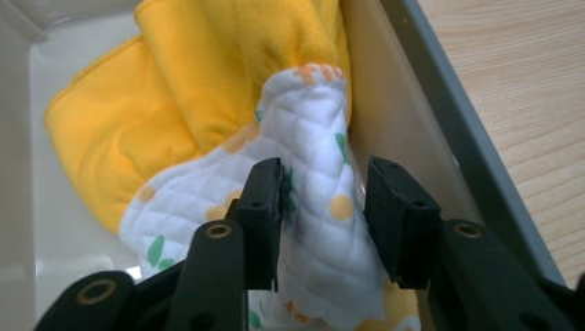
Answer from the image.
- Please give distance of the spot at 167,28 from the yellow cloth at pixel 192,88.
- 30 millimetres.
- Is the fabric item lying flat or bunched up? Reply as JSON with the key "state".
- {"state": "bunched up"}
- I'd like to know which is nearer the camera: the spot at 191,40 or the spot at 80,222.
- The spot at 191,40.
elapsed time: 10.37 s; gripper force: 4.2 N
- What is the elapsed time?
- The elapsed time is 10.37 s.
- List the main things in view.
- cloth, bin, gripper fingers, wooden surface
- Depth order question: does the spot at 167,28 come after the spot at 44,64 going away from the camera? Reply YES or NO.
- NO.
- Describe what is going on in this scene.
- A black two-fingered gripper is positioned around a bunched-up part of a yellow and white patterned cloth. The cloth lies inside a pale bin with a grey rim, and a light wood-grain surface is visible beside it.
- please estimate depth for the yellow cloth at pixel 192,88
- 129 millimetres.
